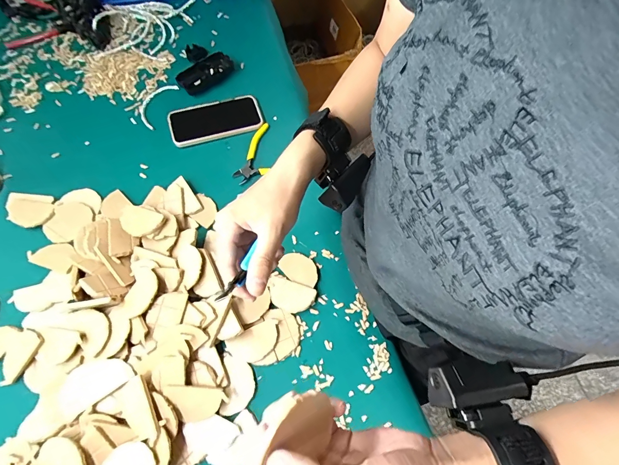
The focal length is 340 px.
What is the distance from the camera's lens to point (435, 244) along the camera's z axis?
0.224 metres

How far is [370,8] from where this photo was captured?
1.444 meters

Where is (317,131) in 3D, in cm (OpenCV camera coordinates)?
(0.8, -9.6, 32.2)

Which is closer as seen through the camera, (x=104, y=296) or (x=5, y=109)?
(x=104, y=296)

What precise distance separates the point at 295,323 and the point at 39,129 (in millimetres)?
564

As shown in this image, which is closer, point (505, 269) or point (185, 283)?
point (505, 269)

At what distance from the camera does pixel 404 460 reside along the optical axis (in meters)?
0.207

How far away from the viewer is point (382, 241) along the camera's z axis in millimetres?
316

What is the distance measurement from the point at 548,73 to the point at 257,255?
217mm

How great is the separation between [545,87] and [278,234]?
200mm

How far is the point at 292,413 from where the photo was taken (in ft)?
0.640

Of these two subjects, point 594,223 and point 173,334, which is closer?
point 594,223

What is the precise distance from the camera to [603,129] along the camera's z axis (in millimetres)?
141

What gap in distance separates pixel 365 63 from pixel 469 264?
0.256 m

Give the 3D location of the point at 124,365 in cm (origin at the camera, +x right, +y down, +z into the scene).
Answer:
(-23.6, 16.9, 43.1)

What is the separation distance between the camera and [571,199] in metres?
0.157

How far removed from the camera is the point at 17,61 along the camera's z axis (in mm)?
667

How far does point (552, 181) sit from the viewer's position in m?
0.161

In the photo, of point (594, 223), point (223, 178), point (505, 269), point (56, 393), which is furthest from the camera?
point (223, 178)

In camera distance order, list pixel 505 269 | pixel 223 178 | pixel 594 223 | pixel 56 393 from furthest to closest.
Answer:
1. pixel 223 178
2. pixel 56 393
3. pixel 505 269
4. pixel 594 223

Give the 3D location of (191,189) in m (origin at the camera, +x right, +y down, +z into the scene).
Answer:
(-0.194, -0.070, 0.556)

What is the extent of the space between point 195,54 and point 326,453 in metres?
0.717

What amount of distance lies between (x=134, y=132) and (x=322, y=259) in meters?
0.412
